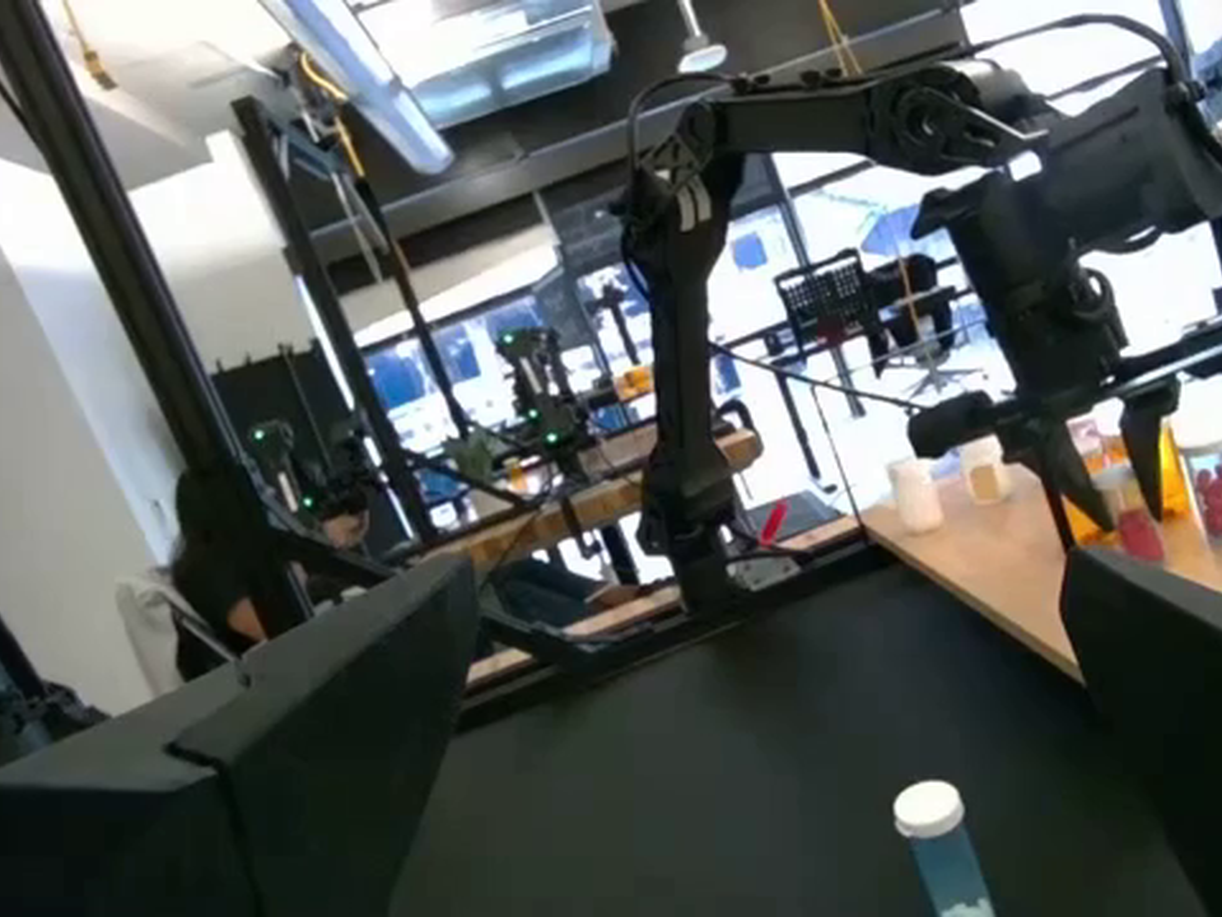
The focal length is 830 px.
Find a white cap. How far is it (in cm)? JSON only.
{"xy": [927, 806], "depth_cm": 32.6}
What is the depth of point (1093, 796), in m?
0.392
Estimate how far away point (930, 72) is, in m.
0.431
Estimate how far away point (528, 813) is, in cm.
58.7
